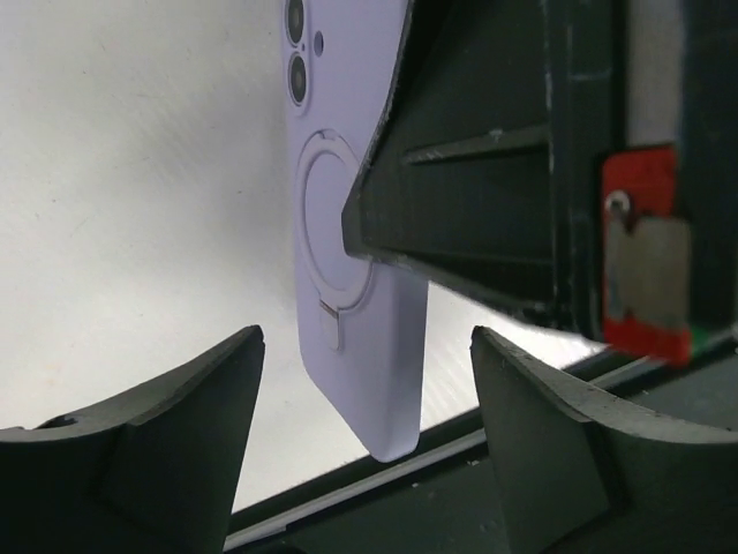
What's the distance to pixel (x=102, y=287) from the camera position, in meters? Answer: ~0.204 m
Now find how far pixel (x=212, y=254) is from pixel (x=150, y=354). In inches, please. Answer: ~2.7 in
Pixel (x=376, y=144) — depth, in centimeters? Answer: ~9.5 cm
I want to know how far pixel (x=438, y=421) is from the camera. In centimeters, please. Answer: ~25.0 cm
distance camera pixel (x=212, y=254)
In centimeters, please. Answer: ~19.7 cm
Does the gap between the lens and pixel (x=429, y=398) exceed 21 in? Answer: no
